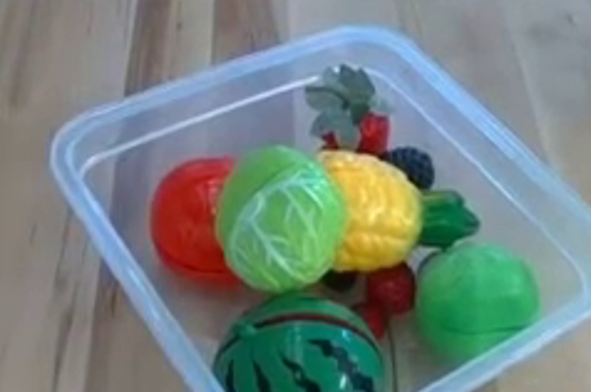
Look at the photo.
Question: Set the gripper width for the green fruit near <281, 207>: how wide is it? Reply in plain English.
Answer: Somewhere near 4.7 cm.

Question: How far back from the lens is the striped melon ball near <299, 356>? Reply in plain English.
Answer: The striped melon ball near <299, 356> sits about 27.5 cm away.

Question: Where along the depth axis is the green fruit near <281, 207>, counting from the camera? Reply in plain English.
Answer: Roughly 28.4 cm from the viewpoint.

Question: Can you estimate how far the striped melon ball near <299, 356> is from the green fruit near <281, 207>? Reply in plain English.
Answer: The distance is about 5.3 cm.

